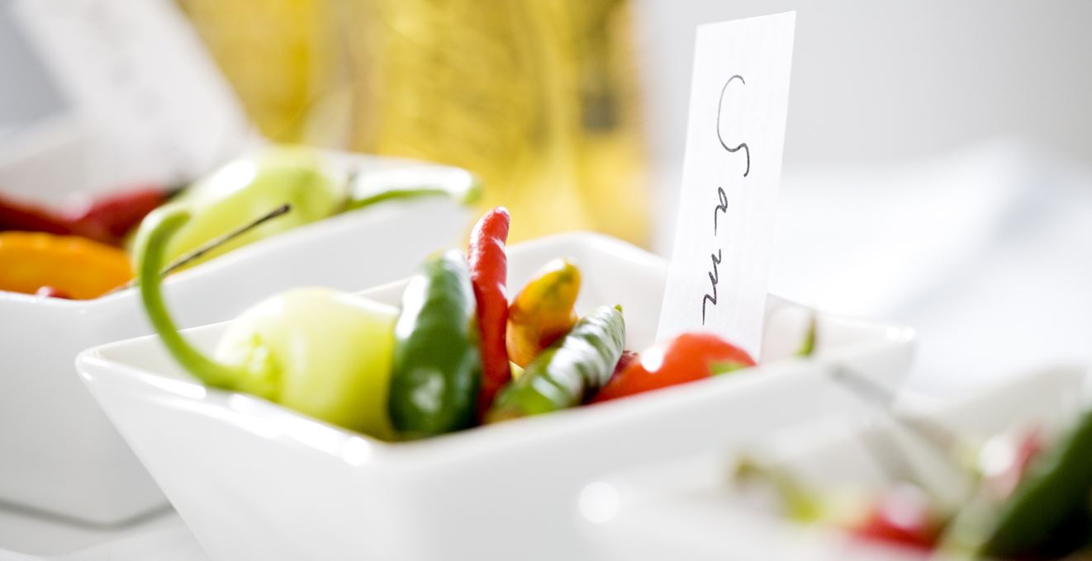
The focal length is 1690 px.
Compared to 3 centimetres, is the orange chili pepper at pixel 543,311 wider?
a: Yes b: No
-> b
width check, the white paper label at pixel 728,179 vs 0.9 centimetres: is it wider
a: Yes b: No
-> a
